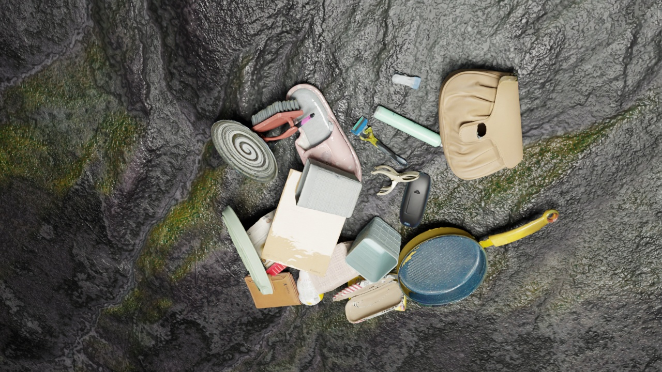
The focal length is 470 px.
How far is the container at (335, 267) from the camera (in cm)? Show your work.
Endpoints: (352, 241), (318, 293)
Actual size: about 14.4 cm
Size in pixels = sqrt((352 - 318)^2 + (293 - 241)^2) = 62 px
Depth = focal length * actual size / size in pixels = 470 * 14.4 / 62 = 109.2 cm
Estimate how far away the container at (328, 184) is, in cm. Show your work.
Endpoints: (299, 180), (357, 200)
Actual size: about 12.5 cm
Size in pixels = sqrt((357 - 299)^2 + (200 - 180)^2) = 61 px
Depth = focal length * actual size / size in pixels = 470 * 12.5 / 61 = 96.3 cm
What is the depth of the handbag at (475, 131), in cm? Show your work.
Endpoints: (480, 69), (480, 177)
Actual size: about 20.0 cm
Size in pixels = 177 - 69 = 108 px
Depth = focal length * actual size / size in pixels = 470 * 20.0 / 108 = 87.0 cm
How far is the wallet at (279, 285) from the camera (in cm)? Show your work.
Endpoints: (249, 291), (296, 287)
Actual size: about 12.2 cm
Size in pixels = sqrt((296 - 249)^2 + (291 - 287)^2) = 47 px
Depth = focal length * actual size / size in pixels = 470 * 12.2 / 47 = 122.0 cm
